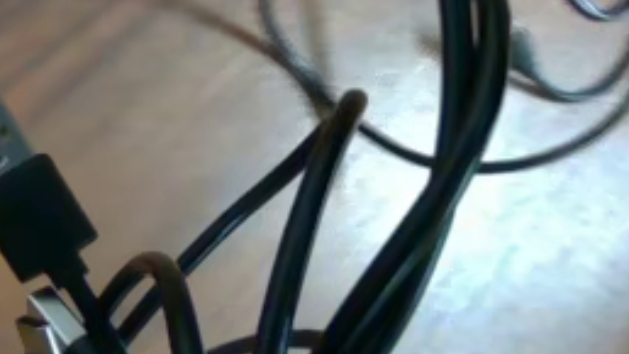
Who's farther from the camera here, the USB plug seen at (x=3, y=162) or point (x=403, y=98)?
Answer: Point (x=403, y=98)
Along the viewing direction, how far away is point (x=344, y=260) in millimeters?
Answer: 234 mm
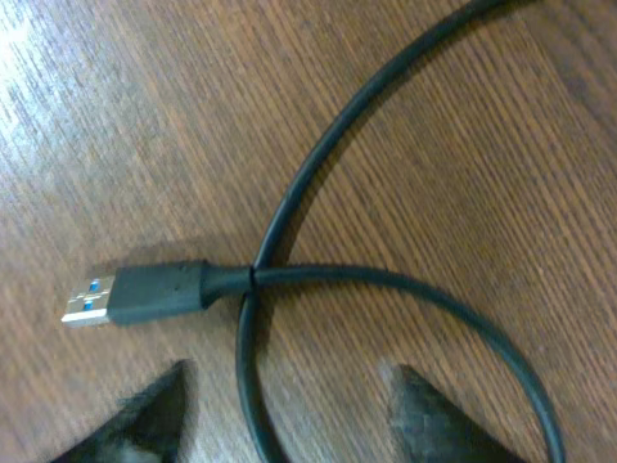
Along the viewing direction, how far away is the USB plug seen at (x=133, y=295) in millimeters?
Answer: 107 mm
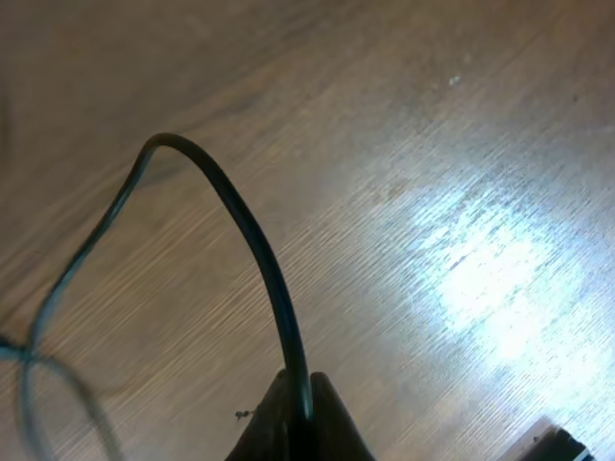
Along the viewing direction, how far away is point (x=180, y=413) in millimeters?
Answer: 247 mm
